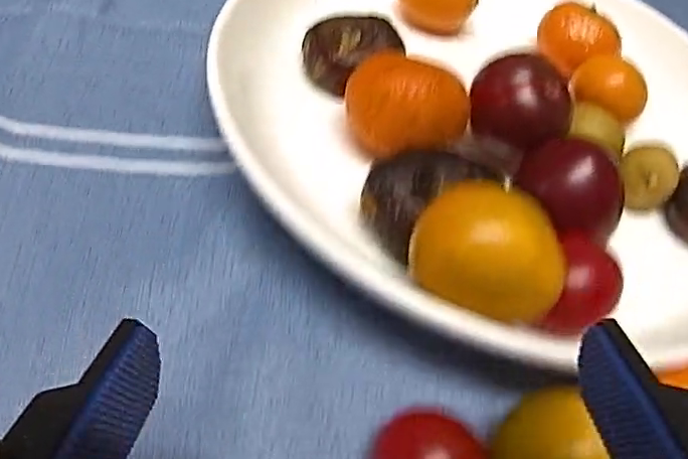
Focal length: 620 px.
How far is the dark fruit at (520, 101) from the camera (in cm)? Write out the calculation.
Actual size ≈ 3.7 cm
Endpoints: (471, 103), (571, 100)
Apparent size = √((571 - 471)² + (103 - 100)²) = 100 px
Depth = focal length × actual size / apparent size = 620 × 3.7 / 100 = 22.9 cm
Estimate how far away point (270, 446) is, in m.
0.154
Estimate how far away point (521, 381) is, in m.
0.180
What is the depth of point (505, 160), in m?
0.220
